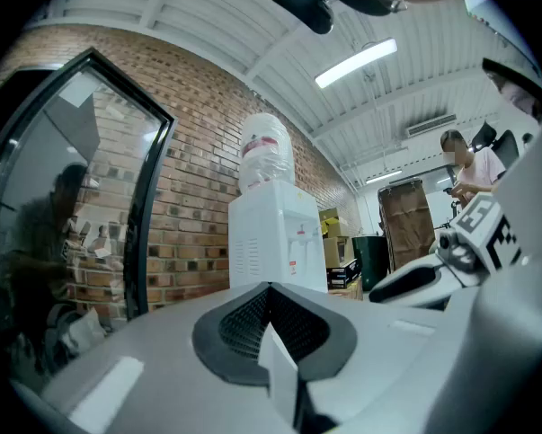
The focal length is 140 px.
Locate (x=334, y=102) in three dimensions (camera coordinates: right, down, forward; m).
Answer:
(1.332, -2.359, 2.158)

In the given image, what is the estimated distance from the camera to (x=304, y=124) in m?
2.459

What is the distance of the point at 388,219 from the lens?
1026mm

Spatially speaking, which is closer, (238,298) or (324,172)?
(238,298)

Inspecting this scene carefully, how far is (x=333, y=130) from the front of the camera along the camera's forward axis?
2589 millimetres

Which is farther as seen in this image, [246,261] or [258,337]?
[246,261]

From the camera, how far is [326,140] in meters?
3.166

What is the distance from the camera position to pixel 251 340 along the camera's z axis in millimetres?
77

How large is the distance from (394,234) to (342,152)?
11.859 feet

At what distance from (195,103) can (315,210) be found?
1055mm

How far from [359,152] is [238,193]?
468.1cm

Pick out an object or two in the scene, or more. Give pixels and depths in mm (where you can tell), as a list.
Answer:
- person (470, 165)
- dispenser (277, 243): 360 mm

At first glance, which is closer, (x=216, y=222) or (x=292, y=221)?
(x=292, y=221)

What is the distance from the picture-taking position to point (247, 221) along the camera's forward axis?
0.459 m

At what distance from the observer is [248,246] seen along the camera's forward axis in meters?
0.438

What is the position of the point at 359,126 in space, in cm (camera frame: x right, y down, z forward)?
(231.7, -237.2, 279.5)

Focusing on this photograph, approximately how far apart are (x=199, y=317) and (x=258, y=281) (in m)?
0.357

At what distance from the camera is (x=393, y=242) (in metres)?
0.973
